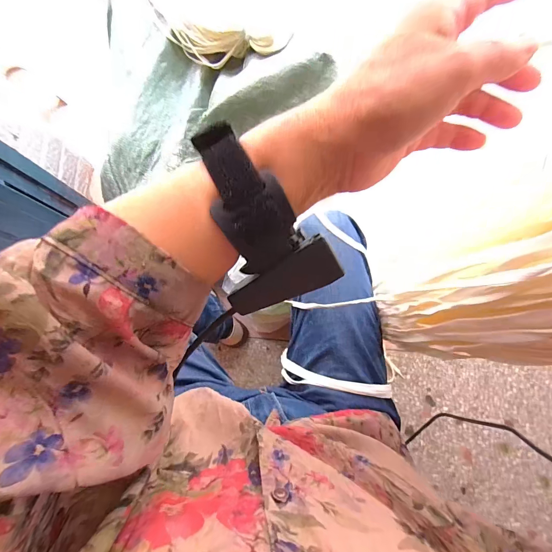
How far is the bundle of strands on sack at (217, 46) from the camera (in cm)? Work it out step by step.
Edge pixels: (166, 33), (283, 48)
Physical span ≈ 25.2 cm
Span in pixels = √((283 - 166)² + (48 - 33)²) = 118 px
Focal length ≈ 320 px
Distance from the camera = focal length · physical span / span in pixels = 320 · 25.2 / 118 = 68.3 cm
